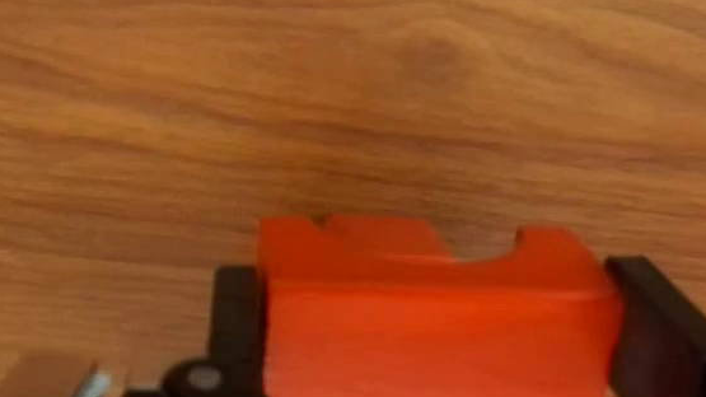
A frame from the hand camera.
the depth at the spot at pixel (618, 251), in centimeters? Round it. 27 cm
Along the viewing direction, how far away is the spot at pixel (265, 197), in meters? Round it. 0.25 m
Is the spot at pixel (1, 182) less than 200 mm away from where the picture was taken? no
